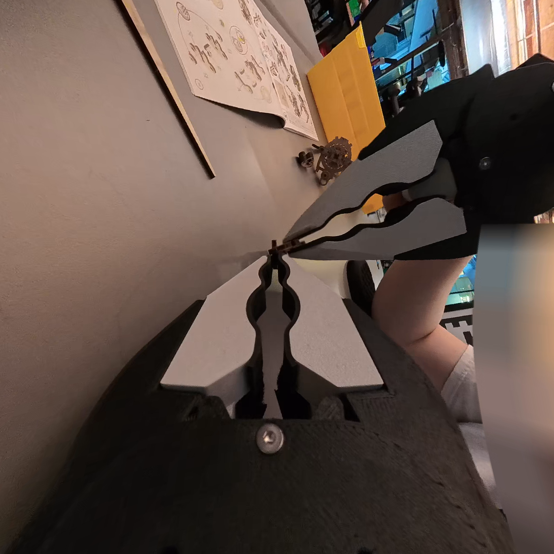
- depth reading for pixel (344,127): 0.440 metres
- nearer the camera, pixel (419,398) or pixel (405,149): pixel (419,398)
- pixel (136,148) / pixel (405,149) distance: 0.138 metres
- pixel (136,148) depth (from camera): 0.110 metres
- pixel (344,127) distance from pixel (54,142): 0.475 metres
- more distant: pixel (54,142) or pixel (422,501): pixel (54,142)
